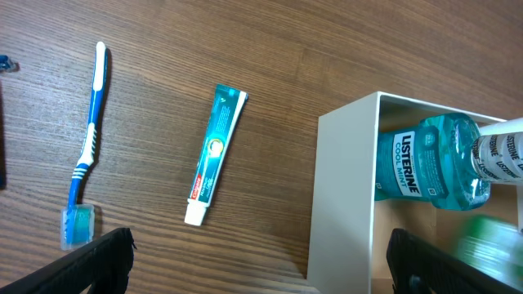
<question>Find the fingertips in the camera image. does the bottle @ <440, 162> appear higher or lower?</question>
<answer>higher</answer>
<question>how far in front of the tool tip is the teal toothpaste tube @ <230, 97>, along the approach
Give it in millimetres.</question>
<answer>approximately 201mm</answer>
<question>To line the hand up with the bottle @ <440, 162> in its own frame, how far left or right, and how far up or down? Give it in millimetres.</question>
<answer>right by 135mm; down by 25mm</answer>
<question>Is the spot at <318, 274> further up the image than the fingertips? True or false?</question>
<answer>false</answer>
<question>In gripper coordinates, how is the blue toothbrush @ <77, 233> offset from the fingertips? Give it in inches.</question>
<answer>left by 6.1in; down by 3.6in; forward by 3.8in</answer>
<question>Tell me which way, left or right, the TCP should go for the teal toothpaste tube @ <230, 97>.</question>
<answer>left</answer>
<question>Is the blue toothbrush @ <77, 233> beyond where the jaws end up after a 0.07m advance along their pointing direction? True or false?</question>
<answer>true</answer>
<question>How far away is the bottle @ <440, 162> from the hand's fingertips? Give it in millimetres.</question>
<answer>approximately 172mm</answer>
